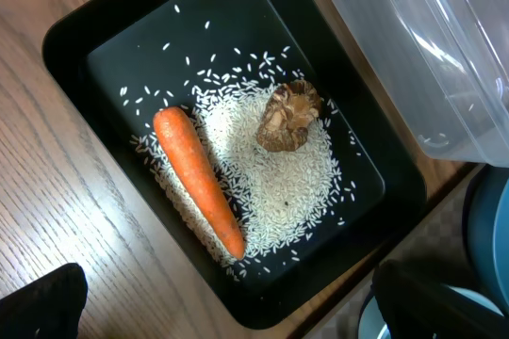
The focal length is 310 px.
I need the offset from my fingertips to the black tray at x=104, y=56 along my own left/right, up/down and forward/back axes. left by 102 mm; up by 47 mm; forward by 189 mm
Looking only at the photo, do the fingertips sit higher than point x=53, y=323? yes
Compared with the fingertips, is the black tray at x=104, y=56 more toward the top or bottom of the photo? top
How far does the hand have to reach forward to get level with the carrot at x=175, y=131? 144 mm
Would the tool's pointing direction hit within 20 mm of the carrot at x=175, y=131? no
